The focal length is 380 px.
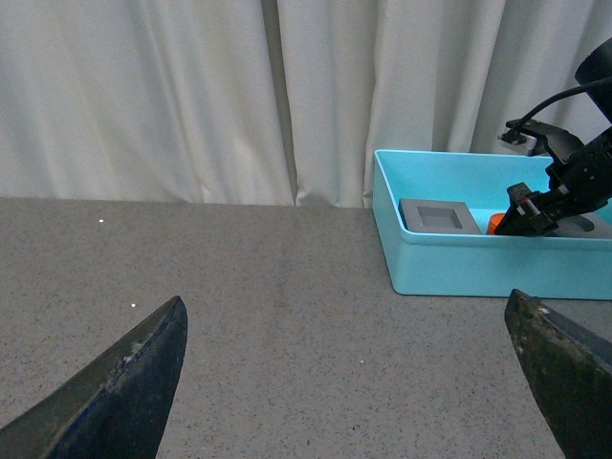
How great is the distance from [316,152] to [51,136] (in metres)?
0.427

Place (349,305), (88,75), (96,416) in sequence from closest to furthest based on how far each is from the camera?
(96,416), (349,305), (88,75)

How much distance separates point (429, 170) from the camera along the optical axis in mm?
638

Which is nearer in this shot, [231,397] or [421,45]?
[231,397]

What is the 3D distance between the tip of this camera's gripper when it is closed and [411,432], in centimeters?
30.1

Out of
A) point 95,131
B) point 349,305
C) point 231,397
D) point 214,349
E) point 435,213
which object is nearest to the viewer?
point 231,397

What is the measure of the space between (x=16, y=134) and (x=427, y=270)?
658 millimetres

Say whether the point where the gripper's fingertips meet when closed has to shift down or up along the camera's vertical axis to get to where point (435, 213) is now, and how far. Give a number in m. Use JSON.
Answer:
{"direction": "up", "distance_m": 0.048}

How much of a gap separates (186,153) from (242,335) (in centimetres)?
33.7

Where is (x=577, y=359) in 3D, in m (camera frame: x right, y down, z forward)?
(0.055, 0.025, 0.076)

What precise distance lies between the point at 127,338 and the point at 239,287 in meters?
0.423

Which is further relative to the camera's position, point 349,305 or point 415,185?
point 415,185

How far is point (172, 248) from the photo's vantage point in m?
0.562

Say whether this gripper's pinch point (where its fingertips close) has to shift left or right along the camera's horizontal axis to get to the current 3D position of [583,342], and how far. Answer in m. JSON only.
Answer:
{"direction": "right", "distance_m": 0.046}

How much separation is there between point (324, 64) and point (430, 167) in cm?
24.6

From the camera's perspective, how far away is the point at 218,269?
1.726ft

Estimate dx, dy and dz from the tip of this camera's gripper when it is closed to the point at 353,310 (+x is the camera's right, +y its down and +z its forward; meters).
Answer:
(0.048, 0.073, 0.367)

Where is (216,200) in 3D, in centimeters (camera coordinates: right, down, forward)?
(-15.6, -6.2, 66.9)

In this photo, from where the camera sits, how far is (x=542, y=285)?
18.66 inches

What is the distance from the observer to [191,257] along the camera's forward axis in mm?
544

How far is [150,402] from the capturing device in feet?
0.261

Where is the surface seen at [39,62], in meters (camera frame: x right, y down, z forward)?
(-0.382, -0.249, 0.544)

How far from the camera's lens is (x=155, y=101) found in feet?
1.898

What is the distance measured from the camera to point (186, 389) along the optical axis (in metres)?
0.372

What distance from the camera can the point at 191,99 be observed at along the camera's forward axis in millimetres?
570

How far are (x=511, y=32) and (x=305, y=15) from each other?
29.9 cm

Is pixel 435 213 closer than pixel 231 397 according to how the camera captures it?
No
